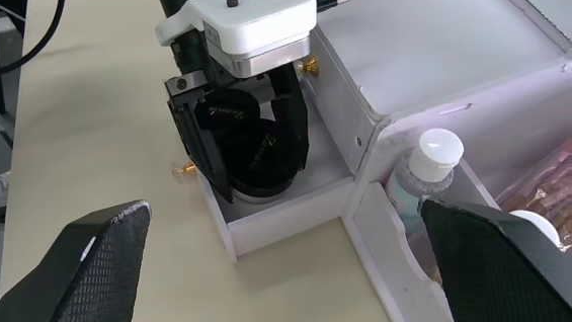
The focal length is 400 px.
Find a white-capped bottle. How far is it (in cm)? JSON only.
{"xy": [422, 173], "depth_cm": 21.3}
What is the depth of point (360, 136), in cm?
22.8
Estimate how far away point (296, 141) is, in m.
0.26
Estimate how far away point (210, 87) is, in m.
0.22
